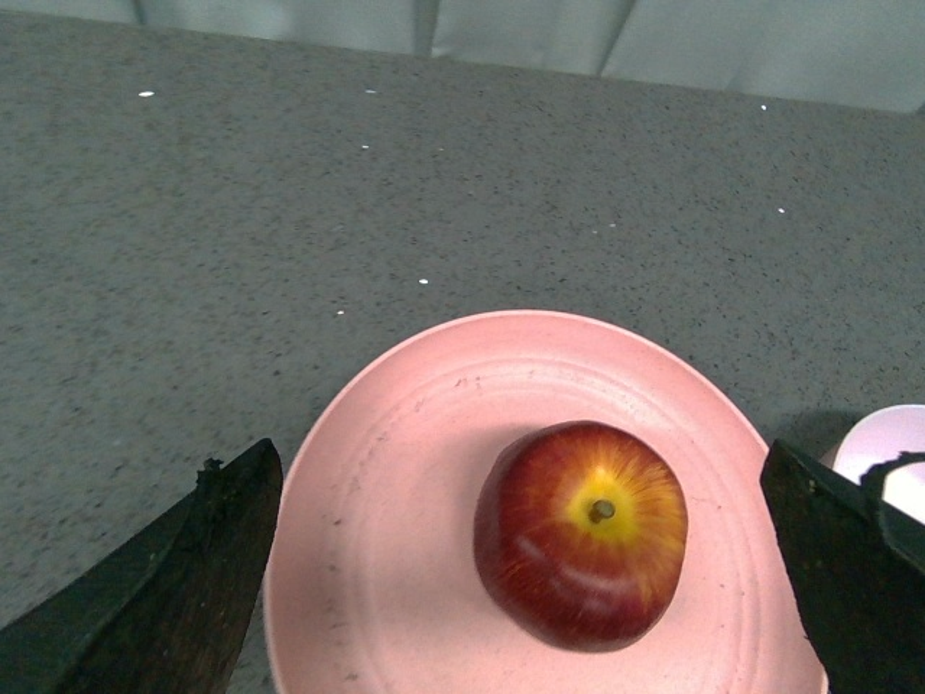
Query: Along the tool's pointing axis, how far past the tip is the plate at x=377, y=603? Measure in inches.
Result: 2.8 inches along the approach axis.
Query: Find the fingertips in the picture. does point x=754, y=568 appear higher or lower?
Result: Point x=754, y=568 is lower in the picture.
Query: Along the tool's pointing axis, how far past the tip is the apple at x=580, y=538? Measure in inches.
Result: 2.1 inches along the approach axis.
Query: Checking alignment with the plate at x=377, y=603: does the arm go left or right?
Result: For the plate at x=377, y=603, it's left.
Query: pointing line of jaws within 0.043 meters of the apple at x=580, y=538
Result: no
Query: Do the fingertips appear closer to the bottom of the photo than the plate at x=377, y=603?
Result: No.
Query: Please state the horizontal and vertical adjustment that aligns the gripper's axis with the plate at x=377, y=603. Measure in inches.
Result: It's 1.7 inches left and 5.3 inches down in the gripper's frame.
